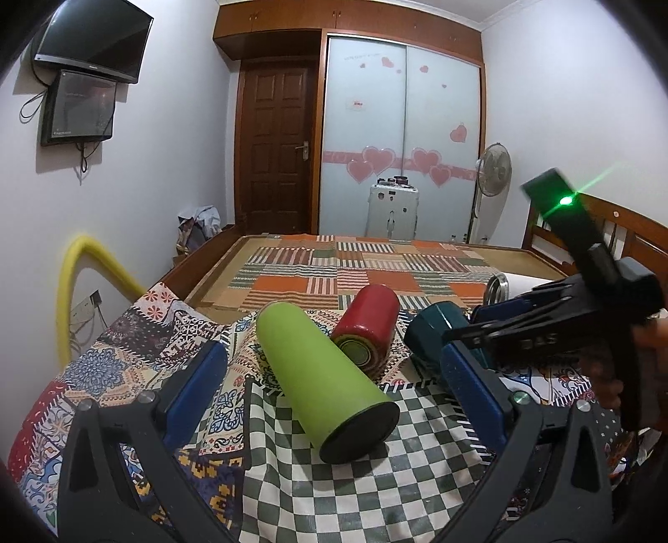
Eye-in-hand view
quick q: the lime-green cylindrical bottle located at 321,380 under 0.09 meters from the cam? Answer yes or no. No
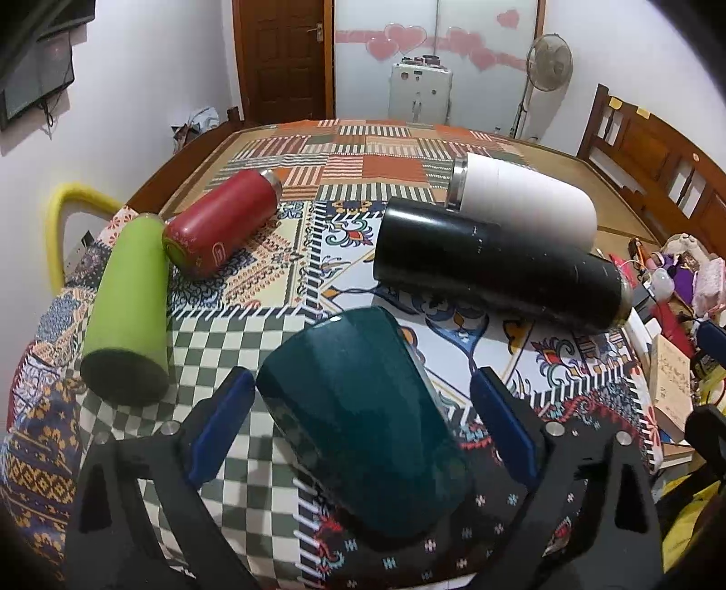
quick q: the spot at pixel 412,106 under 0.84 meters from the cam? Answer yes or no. No
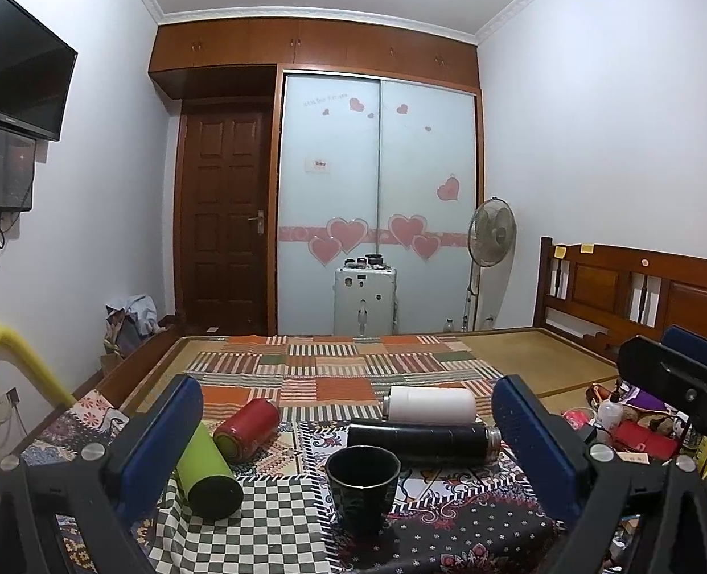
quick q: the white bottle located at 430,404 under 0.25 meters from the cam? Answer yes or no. No
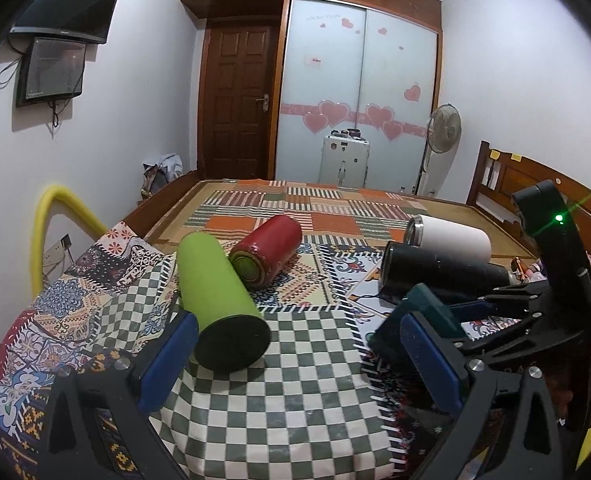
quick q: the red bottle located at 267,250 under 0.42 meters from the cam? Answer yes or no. Yes
